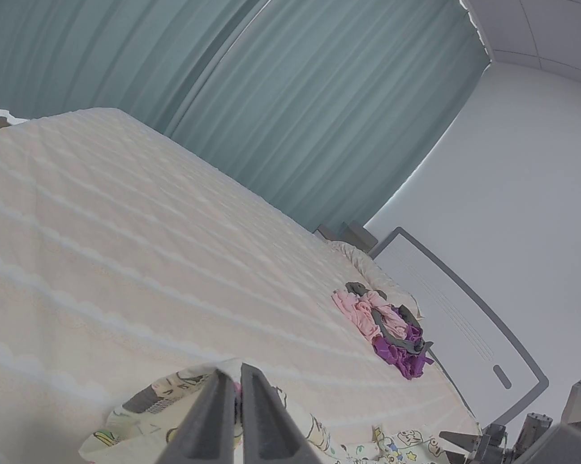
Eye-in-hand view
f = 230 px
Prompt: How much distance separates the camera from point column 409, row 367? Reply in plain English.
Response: Roughly 663 millimeters from the viewpoint.

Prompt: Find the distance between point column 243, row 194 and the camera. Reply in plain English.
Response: Looks like 1051 millimeters.

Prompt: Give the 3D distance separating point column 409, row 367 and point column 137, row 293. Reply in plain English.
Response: 808 millimeters or so.

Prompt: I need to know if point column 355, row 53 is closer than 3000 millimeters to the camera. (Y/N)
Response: Y.

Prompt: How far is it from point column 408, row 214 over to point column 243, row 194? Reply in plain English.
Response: About 1435 millimeters, straight-line.

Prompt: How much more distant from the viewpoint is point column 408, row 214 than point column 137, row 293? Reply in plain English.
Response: By about 1648 millimeters.

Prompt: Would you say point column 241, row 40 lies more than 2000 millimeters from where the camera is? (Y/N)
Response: N.

